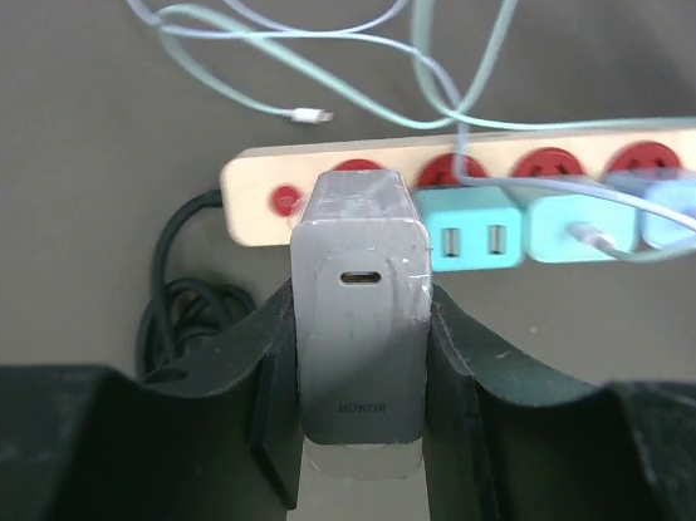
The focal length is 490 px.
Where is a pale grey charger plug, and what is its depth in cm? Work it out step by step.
Position in the image: (359, 237)
Edges: (294, 310), (430, 304)
Apparent span = √((430 − 294)² + (310 − 304)²) = 136 px
Real span ≈ 2.9 cm
Distance = focal length × real span ÷ apparent span = 490 × 2.9 ÷ 136 = 10.4 cm
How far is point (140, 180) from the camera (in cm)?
27.5
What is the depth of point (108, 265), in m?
0.26
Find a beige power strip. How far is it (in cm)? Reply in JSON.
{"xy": [265, 182], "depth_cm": 22.9}
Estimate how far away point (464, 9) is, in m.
0.35
